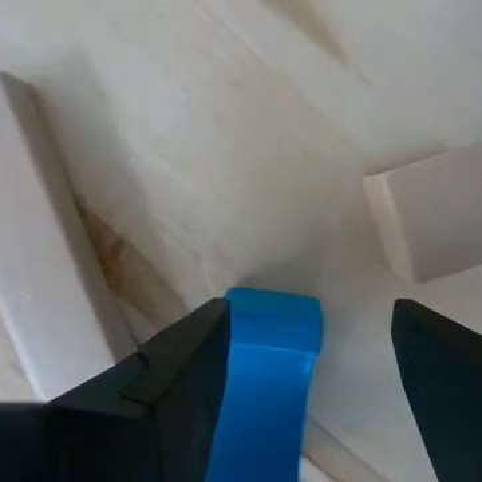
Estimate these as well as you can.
As pictured, are the gripper fingers to the right or the left of the tan cube at <442, 212>?
Left.
Looking at the image, are the gripper's fingertips to the left or to the right of the blue block at <271, 368>?
Right.
As seen from the wrist camera, should the tan bar be pushed left or right so that it lines up with the gripper?
Right.
Regarding the picture, is the blue block at <271, 368> down or up from the tan cube at <442, 212>?
Down.
